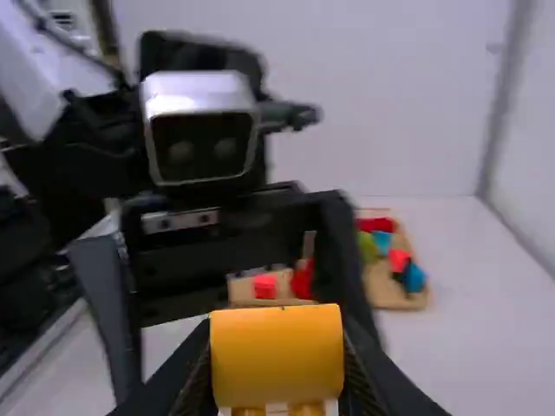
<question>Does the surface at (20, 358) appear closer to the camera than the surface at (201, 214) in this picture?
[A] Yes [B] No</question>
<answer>[B]</answer>
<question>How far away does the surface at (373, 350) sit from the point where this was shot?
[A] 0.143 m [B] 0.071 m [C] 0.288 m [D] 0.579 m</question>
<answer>[B]</answer>
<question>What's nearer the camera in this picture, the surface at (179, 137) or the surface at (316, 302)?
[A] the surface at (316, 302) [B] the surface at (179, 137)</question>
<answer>[B]</answer>
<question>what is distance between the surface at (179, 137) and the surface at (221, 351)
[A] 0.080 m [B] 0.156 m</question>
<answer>[A]</answer>
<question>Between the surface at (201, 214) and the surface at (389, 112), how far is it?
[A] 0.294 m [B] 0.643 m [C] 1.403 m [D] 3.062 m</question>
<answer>[B]</answer>
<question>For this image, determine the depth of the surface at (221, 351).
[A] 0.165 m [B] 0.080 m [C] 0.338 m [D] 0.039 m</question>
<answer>[B]</answer>
